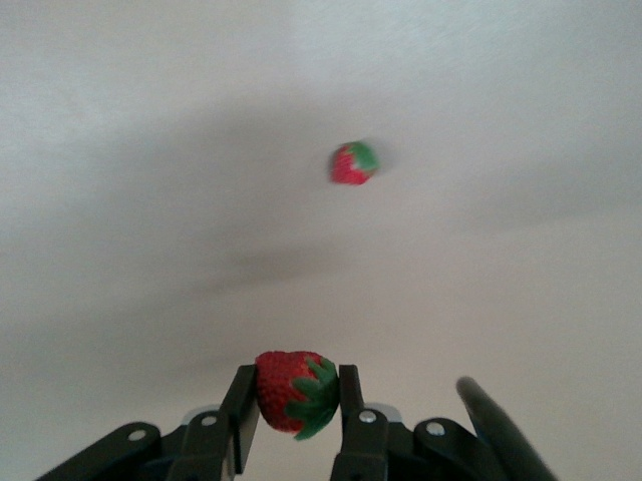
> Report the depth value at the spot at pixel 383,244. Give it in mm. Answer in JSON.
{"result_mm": 328}
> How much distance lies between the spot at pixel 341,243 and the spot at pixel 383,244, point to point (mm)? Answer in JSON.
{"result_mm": 35}
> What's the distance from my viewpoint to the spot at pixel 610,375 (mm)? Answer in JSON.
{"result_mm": 380}
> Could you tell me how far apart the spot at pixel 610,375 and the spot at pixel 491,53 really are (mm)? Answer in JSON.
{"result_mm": 332}
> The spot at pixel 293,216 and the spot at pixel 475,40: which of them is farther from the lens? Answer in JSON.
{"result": "spot at pixel 293,216"}
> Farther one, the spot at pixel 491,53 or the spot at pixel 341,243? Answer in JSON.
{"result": "spot at pixel 341,243"}
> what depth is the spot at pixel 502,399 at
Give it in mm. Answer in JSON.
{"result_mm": 397}
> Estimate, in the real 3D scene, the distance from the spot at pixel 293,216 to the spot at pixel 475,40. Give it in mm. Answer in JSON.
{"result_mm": 183}
